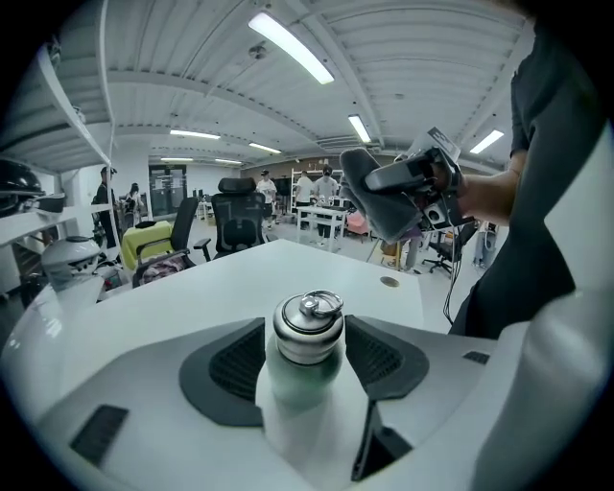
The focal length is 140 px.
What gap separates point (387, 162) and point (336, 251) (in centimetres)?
322.1

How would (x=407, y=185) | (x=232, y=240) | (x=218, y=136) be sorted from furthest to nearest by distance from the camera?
(x=218, y=136), (x=232, y=240), (x=407, y=185)

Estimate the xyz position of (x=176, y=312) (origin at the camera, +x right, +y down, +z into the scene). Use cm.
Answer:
(-27.2, 13.7, 22.9)

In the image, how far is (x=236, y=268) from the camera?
422 mm

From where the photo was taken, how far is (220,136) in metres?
2.854

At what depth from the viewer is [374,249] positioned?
2.861 m

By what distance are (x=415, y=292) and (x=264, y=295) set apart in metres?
0.401

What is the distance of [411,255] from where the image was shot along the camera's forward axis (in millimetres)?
2180

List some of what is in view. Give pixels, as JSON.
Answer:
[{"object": "pale green metal bottle", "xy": [305, 364]}]

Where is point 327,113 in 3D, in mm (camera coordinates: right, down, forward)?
(472, -2941, 2513)

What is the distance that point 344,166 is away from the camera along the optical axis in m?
0.161

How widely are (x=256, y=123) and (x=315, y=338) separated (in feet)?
14.793

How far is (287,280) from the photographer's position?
1.261 feet

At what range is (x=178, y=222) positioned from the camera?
0.940 meters

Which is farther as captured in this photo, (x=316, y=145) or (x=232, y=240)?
(x=316, y=145)

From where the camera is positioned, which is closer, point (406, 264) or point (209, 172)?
point (406, 264)

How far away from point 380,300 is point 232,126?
188.11 inches

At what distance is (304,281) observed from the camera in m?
0.385
